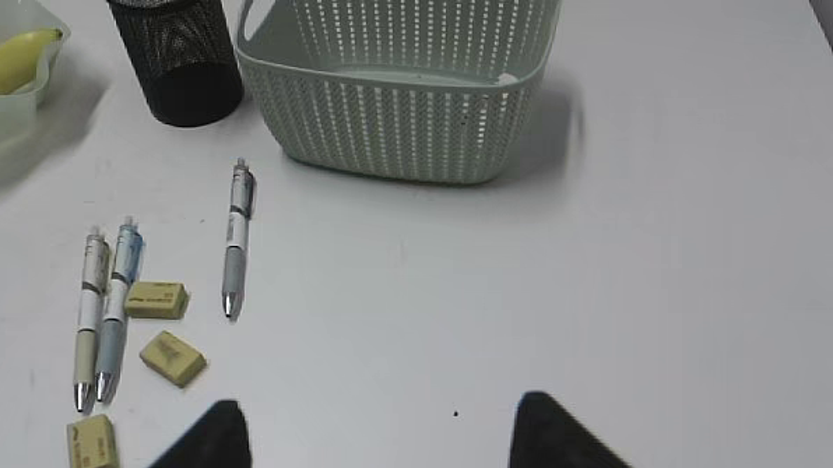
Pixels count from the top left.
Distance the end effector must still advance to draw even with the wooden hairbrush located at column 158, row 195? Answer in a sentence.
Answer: I don't see a wooden hairbrush.
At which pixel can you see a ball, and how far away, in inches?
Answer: I don't see any ball in this image.
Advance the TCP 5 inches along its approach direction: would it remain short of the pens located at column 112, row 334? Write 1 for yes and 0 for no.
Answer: 1
